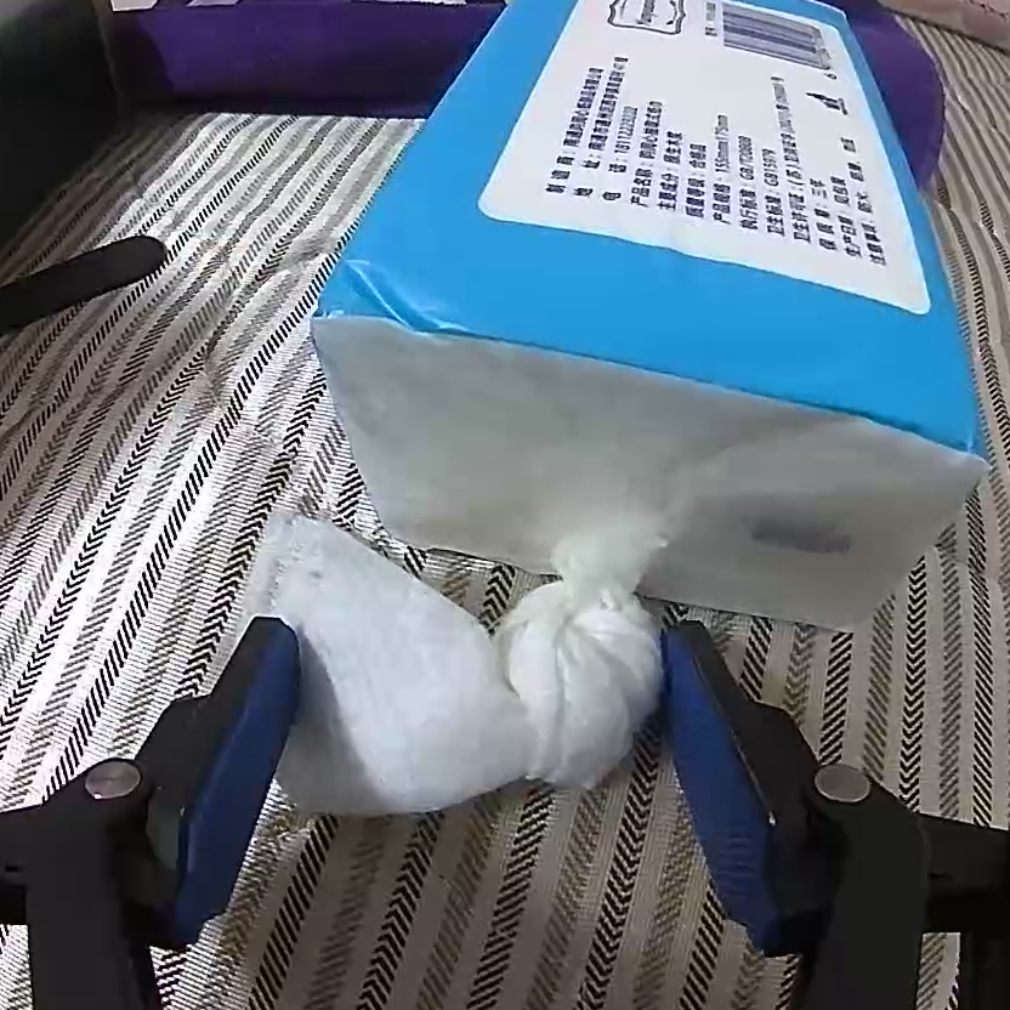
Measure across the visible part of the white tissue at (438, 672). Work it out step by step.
Real span ≈ 5.5 cm
Edges: (302, 663), (657, 687)
Apparent span = √((657 − 302)² + (687 − 663)²) = 356 px
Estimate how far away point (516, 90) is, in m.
0.120
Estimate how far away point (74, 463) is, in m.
0.148
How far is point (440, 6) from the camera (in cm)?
19.8
